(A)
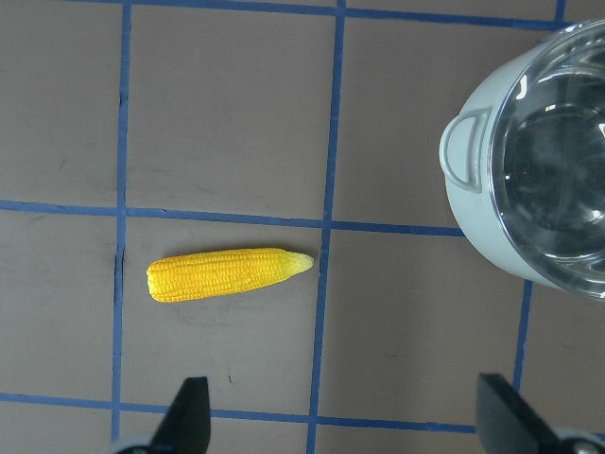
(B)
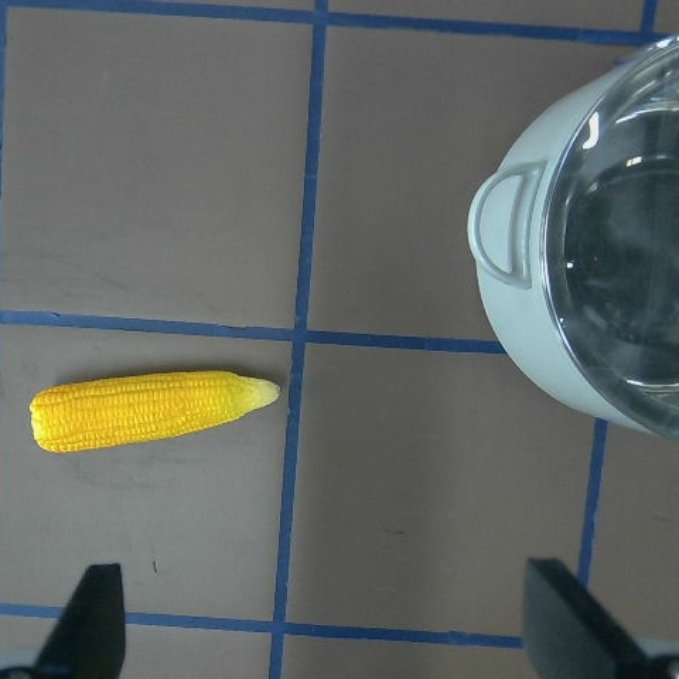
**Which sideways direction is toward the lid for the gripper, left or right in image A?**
right

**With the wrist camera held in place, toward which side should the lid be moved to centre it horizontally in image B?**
left

